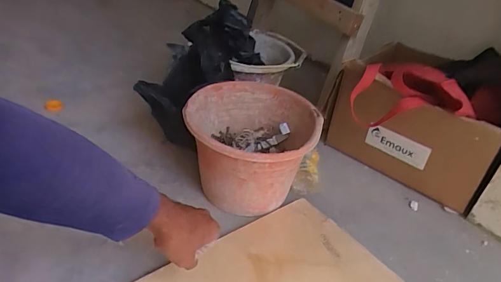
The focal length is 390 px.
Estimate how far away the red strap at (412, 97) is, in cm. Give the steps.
Edge pixels: (350, 108), (468, 98)
Actual size: about 26.5 cm
Size in pixels = sqrt((468 - 350)^2 + (108 - 98)^2) = 118 px
Depth = focal length * actual size / size in pixels = 390 * 26.5 / 118 = 87.6 cm
